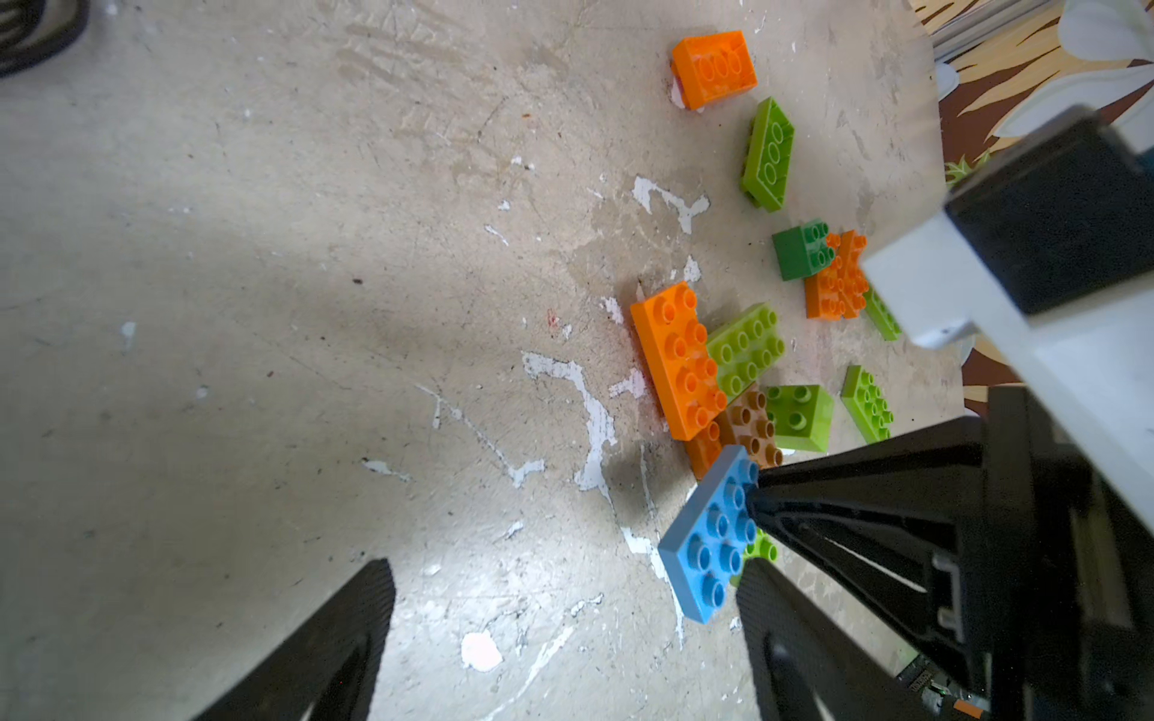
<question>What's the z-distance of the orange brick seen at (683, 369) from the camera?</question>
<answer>Approx. 18.5 centimeters</answer>
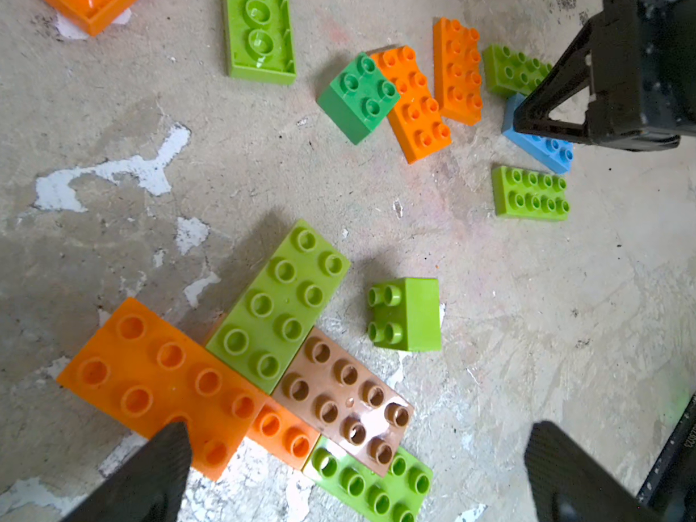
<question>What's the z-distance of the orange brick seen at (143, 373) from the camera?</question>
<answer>Approx. 13.3 centimeters</answer>
